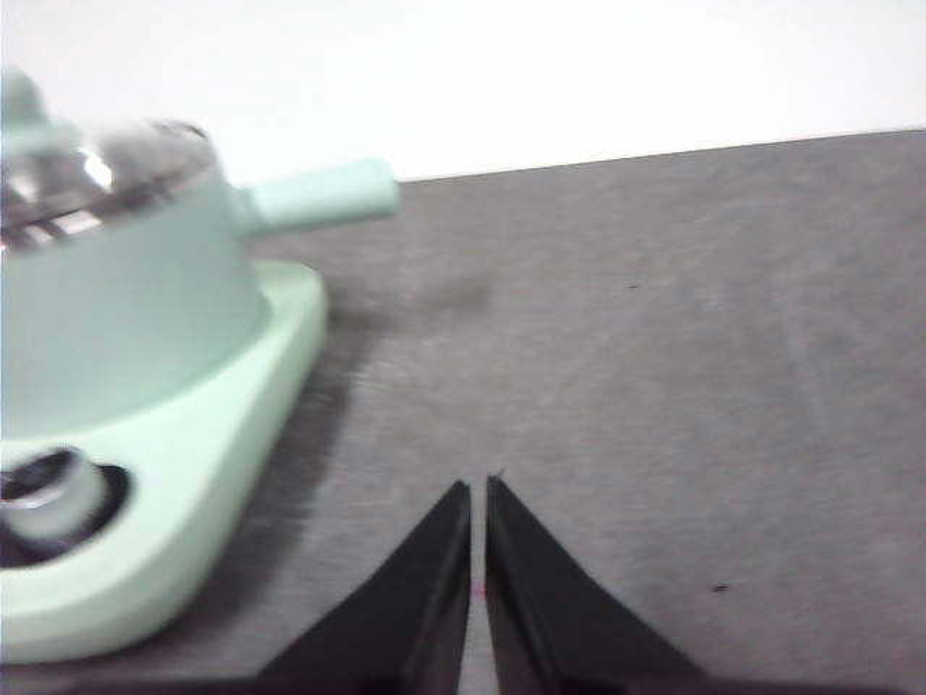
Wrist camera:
1. Is the lid at pixel (73, 180) left or right of the gripper, and by how much (inches)? Just the number. Positive means right.
-6.8
2. In the gripper's own coordinates, how far up or down is the lid at pixel (73, 180) from its approach axis (inches)? Just the number. Positive means down.
-1.4
3. How far is it, along the gripper's heading, from the fingertips to the lid at pixel (73, 180) (inches)? Just the number.
7.2
